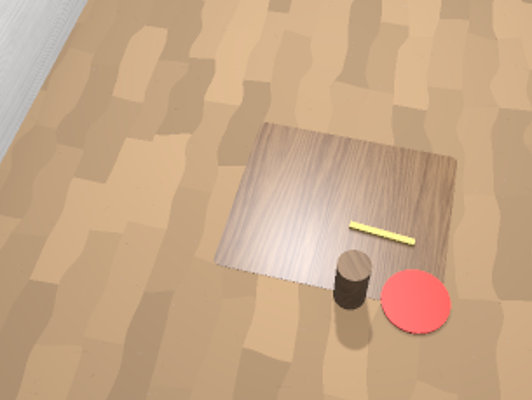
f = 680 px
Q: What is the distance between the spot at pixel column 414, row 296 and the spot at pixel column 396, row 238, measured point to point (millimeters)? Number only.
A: 84
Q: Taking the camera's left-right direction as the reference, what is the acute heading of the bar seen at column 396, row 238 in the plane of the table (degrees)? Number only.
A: 20
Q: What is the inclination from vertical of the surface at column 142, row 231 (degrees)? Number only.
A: 90
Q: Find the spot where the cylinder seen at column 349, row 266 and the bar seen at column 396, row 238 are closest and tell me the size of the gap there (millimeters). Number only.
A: 74
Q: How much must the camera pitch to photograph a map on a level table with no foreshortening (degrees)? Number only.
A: 34
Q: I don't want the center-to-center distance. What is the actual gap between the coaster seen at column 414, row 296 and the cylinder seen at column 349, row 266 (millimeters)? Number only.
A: 19
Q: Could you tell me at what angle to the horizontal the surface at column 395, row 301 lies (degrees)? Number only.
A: 0
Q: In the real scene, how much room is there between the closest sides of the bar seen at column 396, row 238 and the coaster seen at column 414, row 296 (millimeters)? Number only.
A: 36
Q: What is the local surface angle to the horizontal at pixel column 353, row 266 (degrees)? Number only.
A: 0
